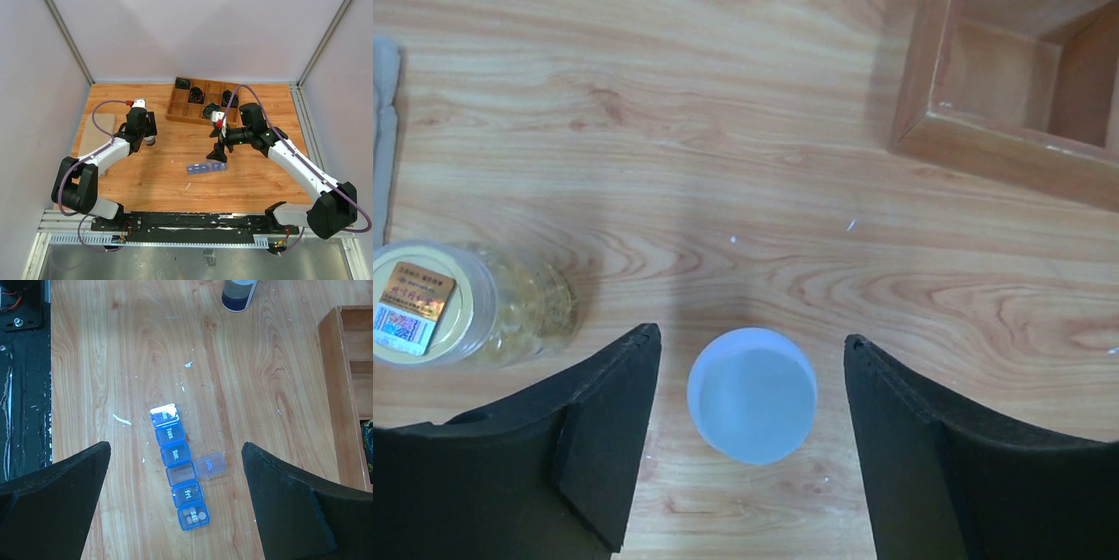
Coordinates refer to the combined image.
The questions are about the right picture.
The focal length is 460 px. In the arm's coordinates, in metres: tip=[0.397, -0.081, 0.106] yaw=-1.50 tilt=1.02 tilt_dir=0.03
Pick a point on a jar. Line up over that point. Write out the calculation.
Jar: pixel (455, 312)
Spot straight below the gripper: (751, 341)
Error right in the image ≈ -0.093 m
Error up in the image ≈ 0.006 m
Image right, in the arm's axes = (cos(yaw), sin(yaw)) = (cos(-1.50), sin(-1.50)) = (0.071, -0.997)
Image up, in the arm's axes = (-sin(yaw), cos(yaw)) = (0.997, 0.071)
Move = error right · image right + error up · image up = -0.093 · (0.071, -0.997) + 0.006 · (0.997, 0.071) = (-0.001, 0.093) m
Target = tip + move = (0.397, -0.081) + (-0.001, 0.093) = (0.396, 0.012) m
Distance to move = √((-0.001)² + 0.093²) = 0.093 m
Already lined up (within 0.02 m)? 0.093 ≥ 0.02, so no
